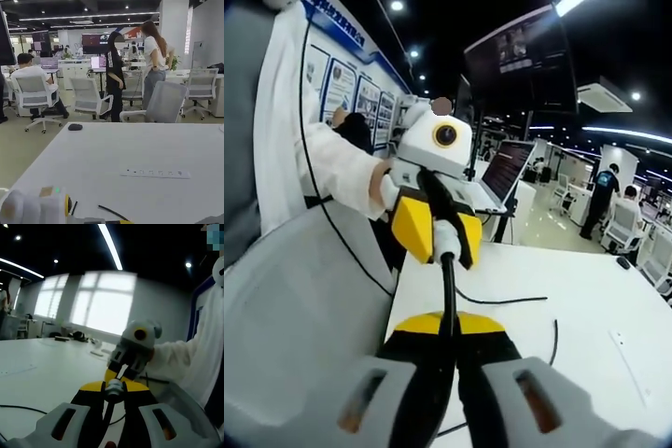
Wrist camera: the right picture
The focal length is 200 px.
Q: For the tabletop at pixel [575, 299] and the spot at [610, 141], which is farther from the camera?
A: The spot at [610, 141], by depth.
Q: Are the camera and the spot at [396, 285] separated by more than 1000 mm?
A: no
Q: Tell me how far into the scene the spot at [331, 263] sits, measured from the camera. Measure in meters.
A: Looks like 0.272 m.
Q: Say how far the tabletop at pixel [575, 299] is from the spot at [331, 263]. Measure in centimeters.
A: I get 63.1 cm.
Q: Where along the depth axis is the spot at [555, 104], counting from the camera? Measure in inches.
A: The camera is 16.7 in from the spot at [555, 104].
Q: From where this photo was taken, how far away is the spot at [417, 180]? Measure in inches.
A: Maybe 7.0 in.
